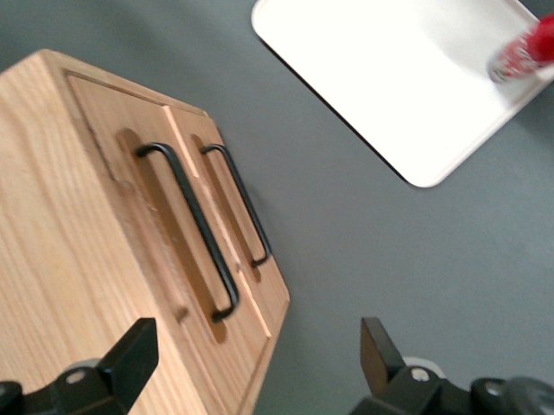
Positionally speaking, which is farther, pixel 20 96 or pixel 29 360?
pixel 29 360

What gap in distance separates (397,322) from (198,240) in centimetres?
39.0

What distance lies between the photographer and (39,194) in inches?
10.10

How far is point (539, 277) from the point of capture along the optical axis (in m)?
0.52

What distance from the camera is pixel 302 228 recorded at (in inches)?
22.61

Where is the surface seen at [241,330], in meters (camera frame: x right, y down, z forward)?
(-0.037, 0.127, 0.358)

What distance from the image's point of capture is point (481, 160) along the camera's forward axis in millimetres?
512

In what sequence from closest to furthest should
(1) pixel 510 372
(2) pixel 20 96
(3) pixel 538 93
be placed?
(2) pixel 20 96 < (3) pixel 538 93 < (1) pixel 510 372

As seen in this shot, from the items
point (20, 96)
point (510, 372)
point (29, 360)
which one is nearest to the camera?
point (20, 96)

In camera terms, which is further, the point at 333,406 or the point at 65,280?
the point at 333,406

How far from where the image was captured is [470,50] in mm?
493

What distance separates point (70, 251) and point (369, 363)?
23.3cm

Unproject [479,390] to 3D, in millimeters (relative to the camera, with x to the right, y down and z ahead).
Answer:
(53, 47, 89)

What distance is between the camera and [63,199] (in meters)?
0.25

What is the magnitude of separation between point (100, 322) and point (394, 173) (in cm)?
44.2

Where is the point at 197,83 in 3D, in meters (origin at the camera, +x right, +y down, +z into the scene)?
(-0.131, -0.204, 0.565)

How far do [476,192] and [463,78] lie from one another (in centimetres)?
17.0

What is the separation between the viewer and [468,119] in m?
0.51

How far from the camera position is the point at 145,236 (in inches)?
10.58

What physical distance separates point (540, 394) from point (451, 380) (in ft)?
1.91

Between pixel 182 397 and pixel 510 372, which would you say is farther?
pixel 510 372

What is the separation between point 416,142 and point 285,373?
45.1 centimetres

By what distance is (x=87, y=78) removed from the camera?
28.3 centimetres
